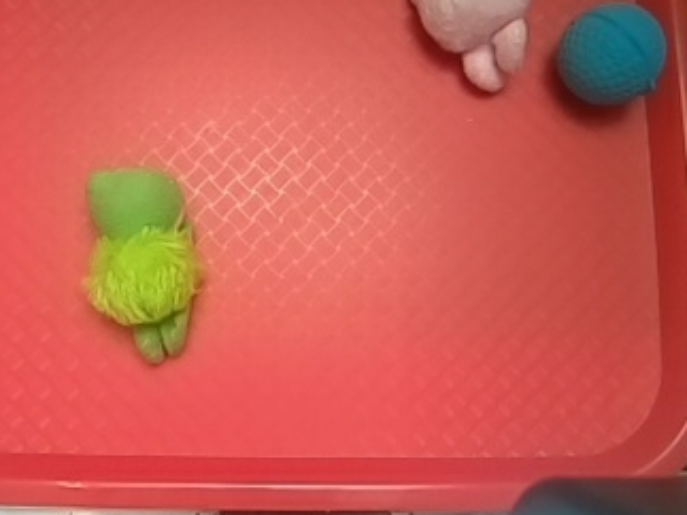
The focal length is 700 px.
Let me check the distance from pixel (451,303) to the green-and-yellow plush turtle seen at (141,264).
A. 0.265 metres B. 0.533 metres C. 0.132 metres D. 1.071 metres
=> C
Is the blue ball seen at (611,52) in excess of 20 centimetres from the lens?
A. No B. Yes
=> B
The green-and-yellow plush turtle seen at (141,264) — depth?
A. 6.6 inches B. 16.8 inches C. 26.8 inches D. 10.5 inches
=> D
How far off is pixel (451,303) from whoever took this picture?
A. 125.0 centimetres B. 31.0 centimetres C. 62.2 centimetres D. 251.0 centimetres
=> B
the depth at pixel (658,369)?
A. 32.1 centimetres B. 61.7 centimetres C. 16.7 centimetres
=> A
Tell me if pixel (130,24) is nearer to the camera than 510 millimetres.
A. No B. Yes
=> B
